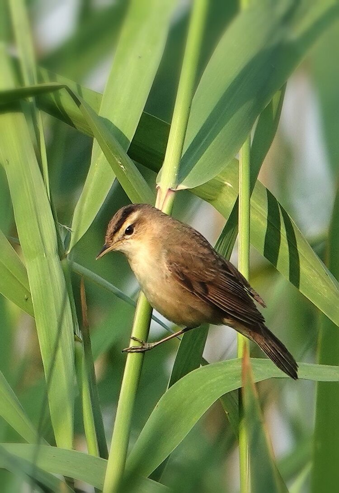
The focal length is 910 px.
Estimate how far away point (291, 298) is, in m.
0.474
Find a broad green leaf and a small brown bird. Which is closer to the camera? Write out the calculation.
Broad green leaf: at (263, 230), depth ≈ 44.7 cm
Small brown bird: at (189, 279), depth ≈ 51.9 cm
Compare the depths: 44.7 < 51.9
Closer: broad green leaf
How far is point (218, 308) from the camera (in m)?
0.502
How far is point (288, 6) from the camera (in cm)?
41.2
